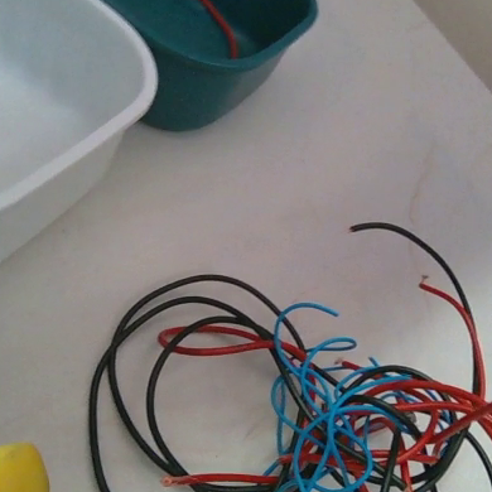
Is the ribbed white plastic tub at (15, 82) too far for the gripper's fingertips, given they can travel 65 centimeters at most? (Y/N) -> N
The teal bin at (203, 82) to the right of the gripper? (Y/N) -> N
